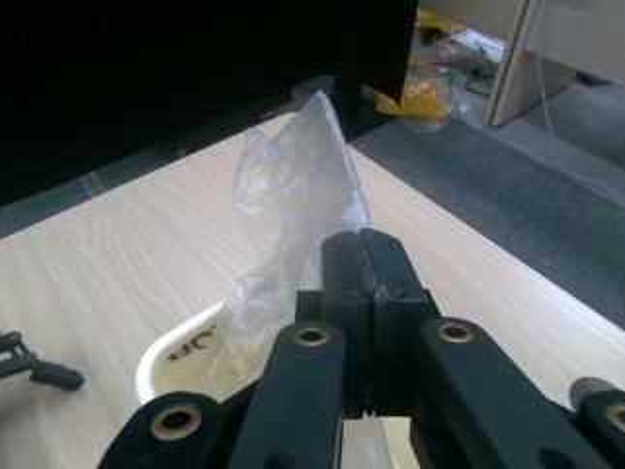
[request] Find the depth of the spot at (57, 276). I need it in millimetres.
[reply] I'd estimate 476 mm.
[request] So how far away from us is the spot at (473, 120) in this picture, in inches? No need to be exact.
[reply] I'd estimate 69 in.
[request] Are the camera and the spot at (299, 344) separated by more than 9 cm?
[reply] No
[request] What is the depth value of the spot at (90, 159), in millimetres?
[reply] Close to 1156 mm.
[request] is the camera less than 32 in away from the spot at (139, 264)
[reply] Yes
